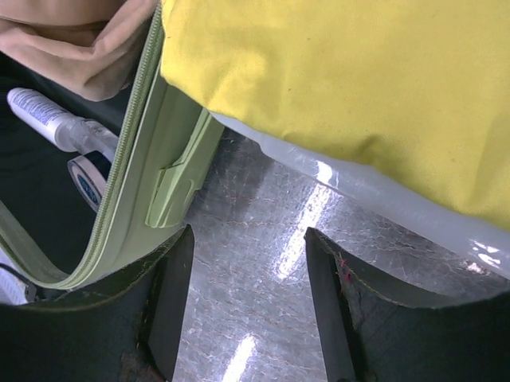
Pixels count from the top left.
If you stood beside the camera facing the same way as the lens, which side is the tan cloth @ <84, 44> on, right or left?
=> left
Was the camera aimed too far right to have the tan cloth @ <84, 44> centred?
=> yes
If this photo were printed on thin paper, held up to a light and viewed from the back, on which side would the yellow garment @ <392, 85> be: right or left?
=> left
